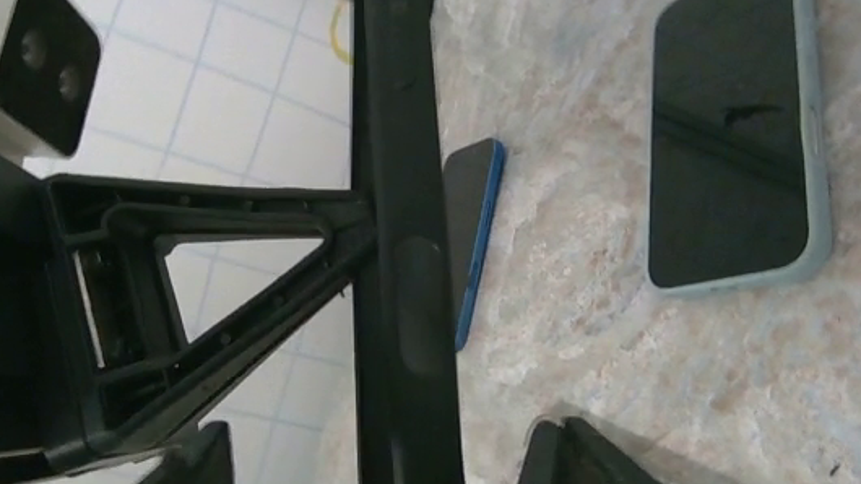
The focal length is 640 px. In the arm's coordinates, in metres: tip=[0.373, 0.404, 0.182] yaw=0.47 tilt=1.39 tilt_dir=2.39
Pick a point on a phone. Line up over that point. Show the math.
Phone: pixel (739, 216)
Spot straight below the gripper: below the picture
Offset right in the picture ~ -0.014 m
Offset up in the picture ~ 0.125 m
Picture right, in the arm's axes = (cos(yaw), sin(yaw)) = (cos(0.47), sin(0.47)) = (0.892, 0.453)
Picture up, in the arm's axes = (-sin(yaw), cos(yaw)) = (-0.453, 0.892)
Move = offset right * picture right + offset up * picture up = -0.014 * (0.892, 0.453) + 0.125 * (-0.453, 0.892) = (-0.069, 0.105) m
New position = tip + move = (0.373, 0.404) + (-0.069, 0.105) = (0.304, 0.509) m
Length of the move = sqrt((-0.069)**2 + 0.105**2) = 0.126 m
Lined up before the move (within 0.02 m)? 0.126 >= 0.02, so no
